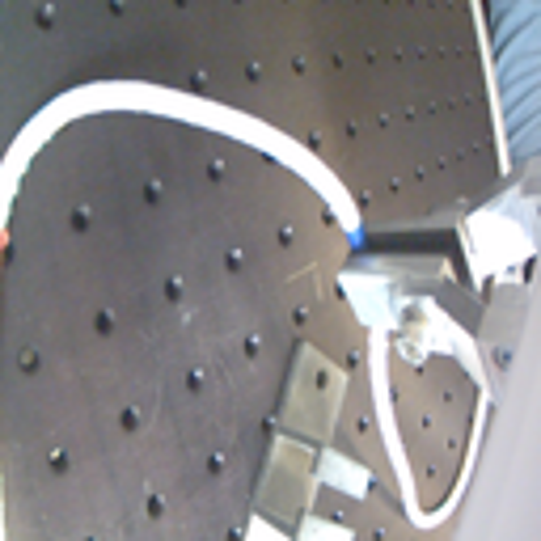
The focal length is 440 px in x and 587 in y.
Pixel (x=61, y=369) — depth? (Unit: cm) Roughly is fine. 12 cm
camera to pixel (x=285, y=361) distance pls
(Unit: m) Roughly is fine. 0.17 m
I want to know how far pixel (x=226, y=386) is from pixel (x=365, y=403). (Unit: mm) 77 mm
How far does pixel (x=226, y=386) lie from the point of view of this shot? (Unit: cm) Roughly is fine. 16 cm
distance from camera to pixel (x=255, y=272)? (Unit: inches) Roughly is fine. 7 in
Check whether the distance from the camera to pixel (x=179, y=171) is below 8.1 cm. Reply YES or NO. NO
